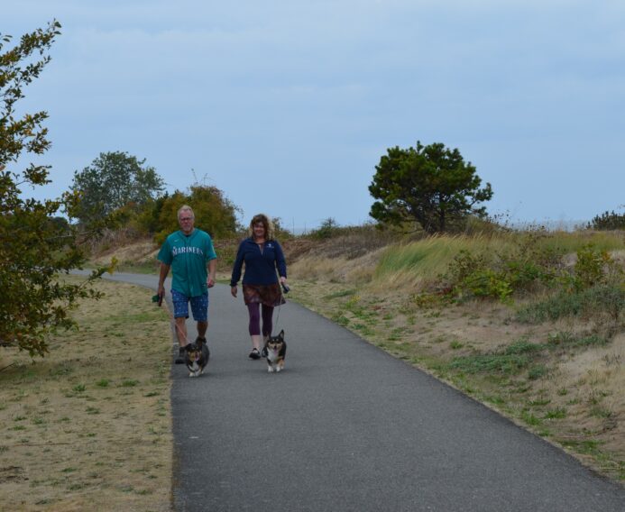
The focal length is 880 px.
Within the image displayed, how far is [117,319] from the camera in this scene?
70.8ft

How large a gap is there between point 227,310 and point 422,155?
50.4ft

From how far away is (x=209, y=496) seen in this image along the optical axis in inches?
238

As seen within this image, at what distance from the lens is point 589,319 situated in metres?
13.5

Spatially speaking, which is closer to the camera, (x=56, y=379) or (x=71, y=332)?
(x=56, y=379)

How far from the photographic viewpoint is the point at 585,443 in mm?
7680

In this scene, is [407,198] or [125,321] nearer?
[125,321]

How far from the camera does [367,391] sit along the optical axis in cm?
1009

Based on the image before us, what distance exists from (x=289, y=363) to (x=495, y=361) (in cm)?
286

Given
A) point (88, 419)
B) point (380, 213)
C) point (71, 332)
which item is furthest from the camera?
point (380, 213)

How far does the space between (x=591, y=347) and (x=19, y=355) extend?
33.3 ft

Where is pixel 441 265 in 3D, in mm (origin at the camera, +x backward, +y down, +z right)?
(-22797, 246, 3347)

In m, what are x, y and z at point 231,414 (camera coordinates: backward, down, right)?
(-8.91, 1.61, -0.82)

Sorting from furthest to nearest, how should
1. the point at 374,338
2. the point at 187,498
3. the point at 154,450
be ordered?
the point at 374,338
the point at 154,450
the point at 187,498

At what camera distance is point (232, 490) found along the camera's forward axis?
6.16 m

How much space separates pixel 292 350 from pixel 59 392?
3.96 m

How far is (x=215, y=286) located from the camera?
108 feet

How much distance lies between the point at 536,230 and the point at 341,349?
10.7 meters

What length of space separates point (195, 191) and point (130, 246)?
1376 centimetres

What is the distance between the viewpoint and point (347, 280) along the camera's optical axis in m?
31.2

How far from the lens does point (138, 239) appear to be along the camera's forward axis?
6944cm

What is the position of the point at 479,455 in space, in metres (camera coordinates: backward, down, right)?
(-7.07, 1.61, 1.34)

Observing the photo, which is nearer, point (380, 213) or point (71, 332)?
point (71, 332)
